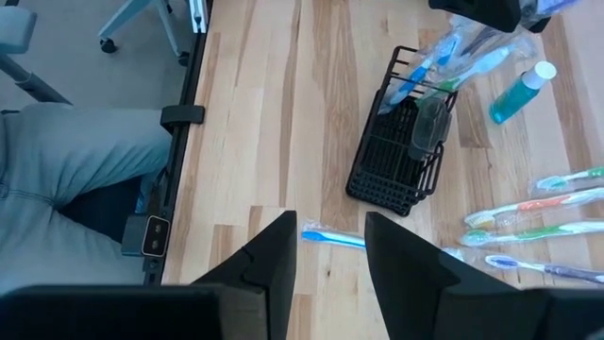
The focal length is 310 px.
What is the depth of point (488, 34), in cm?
22.7
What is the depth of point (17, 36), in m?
0.58
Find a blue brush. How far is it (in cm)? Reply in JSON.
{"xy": [338, 239], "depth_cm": 36.6}
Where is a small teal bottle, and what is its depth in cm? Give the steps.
Location: (519, 94)
Edge pixels: (493, 119), (551, 64)
Size in the image = √((551 − 493)² + (119 − 64)²) = 80 px
Physical size ≈ 9.1 cm
Distance from the camera = focal length × physical size / size in the image = 310 × 9.1 / 80 = 35.3 cm
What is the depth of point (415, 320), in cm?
6.8
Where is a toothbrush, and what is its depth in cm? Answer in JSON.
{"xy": [481, 220], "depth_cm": 35.6}
